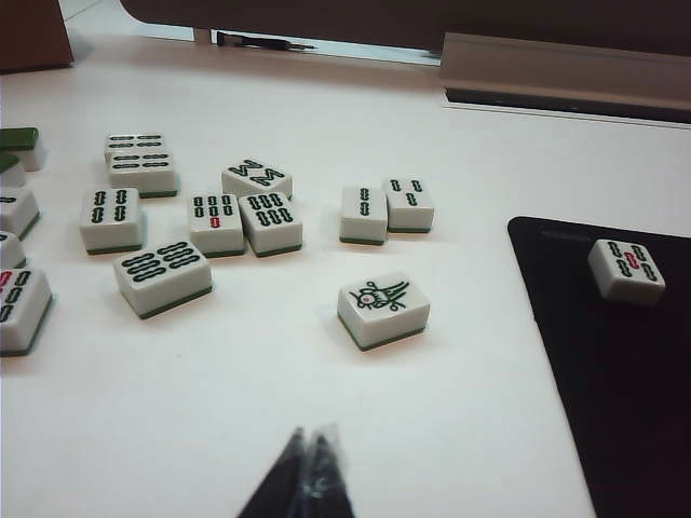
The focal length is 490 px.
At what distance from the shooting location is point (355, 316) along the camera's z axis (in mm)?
263

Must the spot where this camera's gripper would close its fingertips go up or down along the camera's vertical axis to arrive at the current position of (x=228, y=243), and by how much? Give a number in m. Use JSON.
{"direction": "up", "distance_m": 0.049}

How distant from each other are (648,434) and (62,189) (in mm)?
407

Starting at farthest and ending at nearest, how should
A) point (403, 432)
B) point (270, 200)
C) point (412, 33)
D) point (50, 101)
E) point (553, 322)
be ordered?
1. point (412, 33)
2. point (50, 101)
3. point (270, 200)
4. point (553, 322)
5. point (403, 432)

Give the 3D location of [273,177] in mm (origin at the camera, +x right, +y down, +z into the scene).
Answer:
(-60, -62, 365)

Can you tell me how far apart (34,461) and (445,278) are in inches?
9.45

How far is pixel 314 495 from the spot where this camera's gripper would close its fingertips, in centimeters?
12.4

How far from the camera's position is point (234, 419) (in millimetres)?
230

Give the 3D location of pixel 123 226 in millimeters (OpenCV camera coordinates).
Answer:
(-143, -21, 304)

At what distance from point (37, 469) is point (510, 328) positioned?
246 mm

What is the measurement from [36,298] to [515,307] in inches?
10.73

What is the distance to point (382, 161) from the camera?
1.484 feet

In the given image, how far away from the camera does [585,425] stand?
0.243 meters

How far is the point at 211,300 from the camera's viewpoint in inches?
11.40

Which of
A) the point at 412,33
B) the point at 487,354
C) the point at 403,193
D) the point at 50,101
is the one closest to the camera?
the point at 487,354

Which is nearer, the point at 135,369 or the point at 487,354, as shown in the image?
the point at 135,369

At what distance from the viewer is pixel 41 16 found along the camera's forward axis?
0.518 meters

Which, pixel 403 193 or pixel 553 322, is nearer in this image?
pixel 553 322

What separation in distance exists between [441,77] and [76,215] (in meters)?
0.492

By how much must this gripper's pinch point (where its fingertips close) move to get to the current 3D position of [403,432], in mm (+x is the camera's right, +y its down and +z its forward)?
(32, 43, 137)

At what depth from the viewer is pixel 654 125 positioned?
592mm

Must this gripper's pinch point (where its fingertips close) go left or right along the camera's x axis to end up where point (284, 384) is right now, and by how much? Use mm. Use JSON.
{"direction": "left", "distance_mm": 26}

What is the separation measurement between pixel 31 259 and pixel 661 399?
369 millimetres

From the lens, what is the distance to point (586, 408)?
0.823ft

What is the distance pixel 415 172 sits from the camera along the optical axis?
442mm

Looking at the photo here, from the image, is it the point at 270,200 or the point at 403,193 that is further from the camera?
the point at 403,193

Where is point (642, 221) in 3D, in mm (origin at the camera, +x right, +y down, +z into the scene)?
(239, -32, 409)
